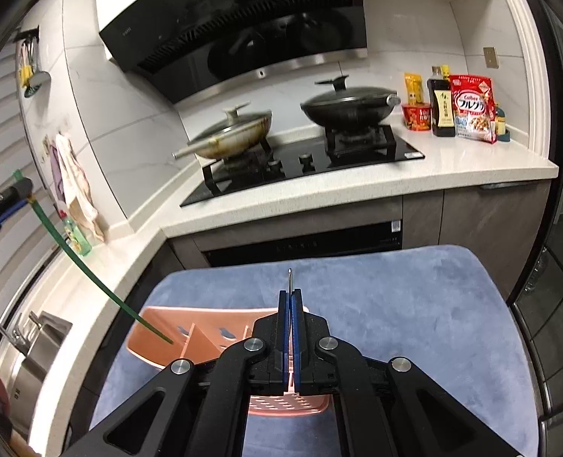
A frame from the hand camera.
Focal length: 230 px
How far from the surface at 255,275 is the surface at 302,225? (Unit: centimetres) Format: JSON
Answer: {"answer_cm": 20.8}
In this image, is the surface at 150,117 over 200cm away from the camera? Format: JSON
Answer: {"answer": false}
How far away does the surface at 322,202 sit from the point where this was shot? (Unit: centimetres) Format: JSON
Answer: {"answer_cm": 53.1}
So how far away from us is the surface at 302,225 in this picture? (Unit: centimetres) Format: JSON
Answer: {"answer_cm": 58.4}
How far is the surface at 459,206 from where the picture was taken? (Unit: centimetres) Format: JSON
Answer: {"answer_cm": 48.6}
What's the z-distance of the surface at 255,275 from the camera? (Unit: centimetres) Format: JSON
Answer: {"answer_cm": 43.0}
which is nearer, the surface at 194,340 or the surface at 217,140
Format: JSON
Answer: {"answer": "surface at 194,340"}
